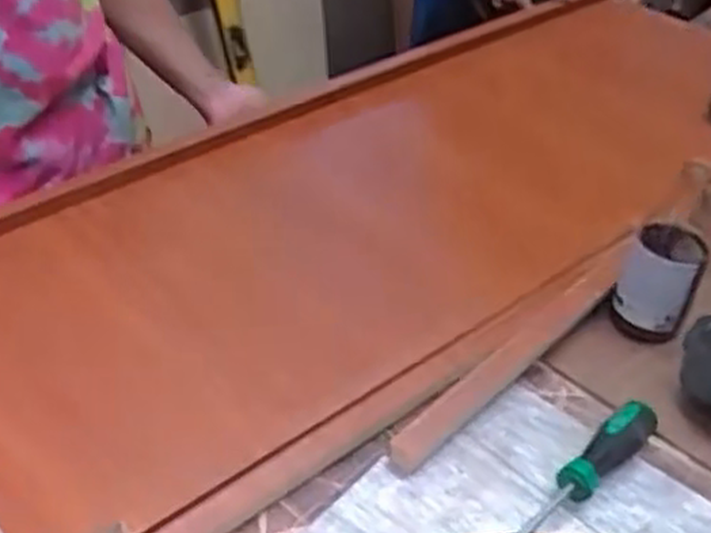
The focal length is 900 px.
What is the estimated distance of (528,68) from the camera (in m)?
1.174

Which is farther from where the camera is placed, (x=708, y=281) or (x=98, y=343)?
(x=708, y=281)

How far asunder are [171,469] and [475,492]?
0.222m

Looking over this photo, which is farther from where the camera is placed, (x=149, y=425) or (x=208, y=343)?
(x=208, y=343)

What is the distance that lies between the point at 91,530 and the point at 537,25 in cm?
94.3

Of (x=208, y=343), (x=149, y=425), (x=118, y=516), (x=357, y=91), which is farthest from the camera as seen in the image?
(x=357, y=91)

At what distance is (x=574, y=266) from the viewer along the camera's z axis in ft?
2.764

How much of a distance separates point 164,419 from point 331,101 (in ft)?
1.668

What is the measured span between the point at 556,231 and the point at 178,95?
50.3 cm

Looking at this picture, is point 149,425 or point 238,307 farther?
point 238,307

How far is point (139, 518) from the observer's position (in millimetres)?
608

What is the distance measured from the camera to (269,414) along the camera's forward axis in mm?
689

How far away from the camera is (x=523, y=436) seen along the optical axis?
72.7 cm

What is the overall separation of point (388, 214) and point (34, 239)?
0.339 metres

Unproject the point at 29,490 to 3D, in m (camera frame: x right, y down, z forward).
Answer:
(-0.235, 0.161, 0.634)

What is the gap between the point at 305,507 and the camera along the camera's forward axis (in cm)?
65.6

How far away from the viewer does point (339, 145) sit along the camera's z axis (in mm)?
958

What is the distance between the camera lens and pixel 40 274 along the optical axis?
817 mm

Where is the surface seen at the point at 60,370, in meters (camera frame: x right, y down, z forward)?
(-0.245, 0.087, 0.731)

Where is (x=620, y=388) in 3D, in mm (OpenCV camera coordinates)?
(220, 102, 776)

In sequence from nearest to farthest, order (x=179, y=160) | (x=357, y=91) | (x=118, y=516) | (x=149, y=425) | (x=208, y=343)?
(x=118, y=516) → (x=149, y=425) → (x=208, y=343) → (x=179, y=160) → (x=357, y=91)

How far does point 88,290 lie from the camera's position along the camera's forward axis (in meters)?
0.812

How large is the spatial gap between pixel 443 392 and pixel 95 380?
11.10 inches
